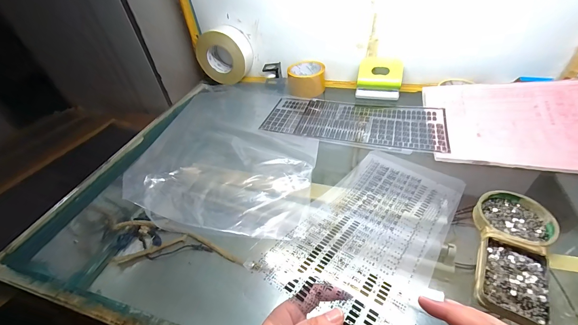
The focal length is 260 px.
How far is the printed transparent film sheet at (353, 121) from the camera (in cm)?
55.4
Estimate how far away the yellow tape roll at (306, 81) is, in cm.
65.3
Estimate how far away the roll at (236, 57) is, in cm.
69.8
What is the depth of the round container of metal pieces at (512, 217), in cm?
33.7
